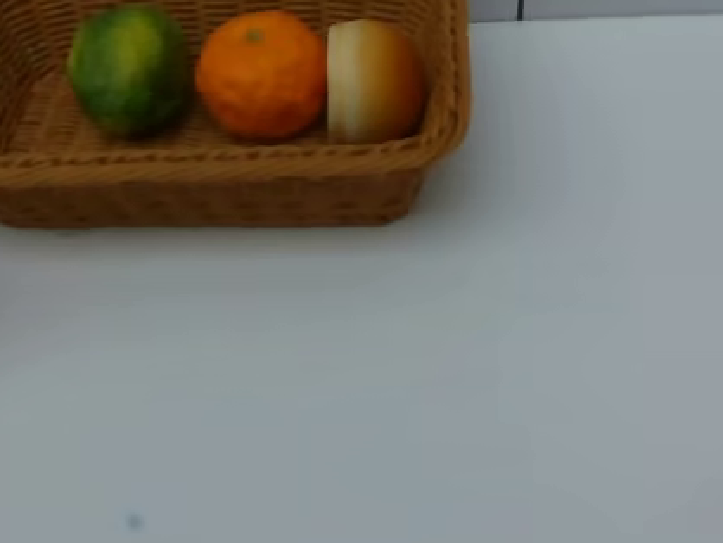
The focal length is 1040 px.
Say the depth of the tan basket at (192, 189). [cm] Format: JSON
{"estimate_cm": 46.5}
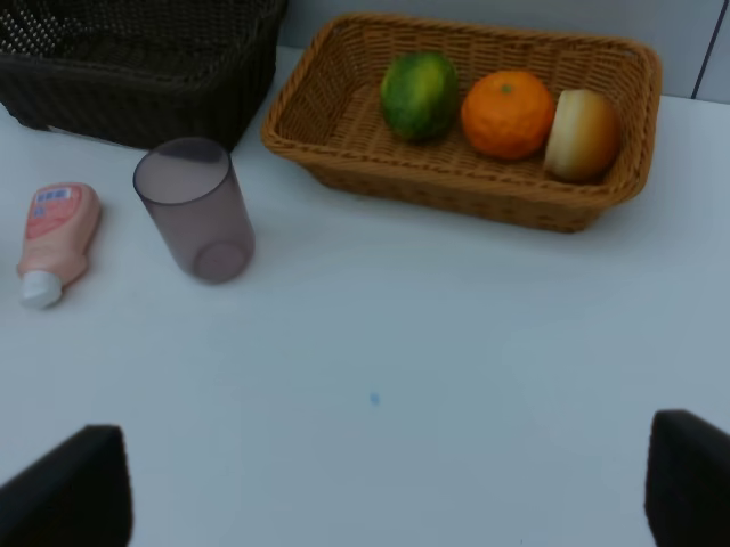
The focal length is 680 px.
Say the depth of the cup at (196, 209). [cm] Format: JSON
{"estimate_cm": 42.0}
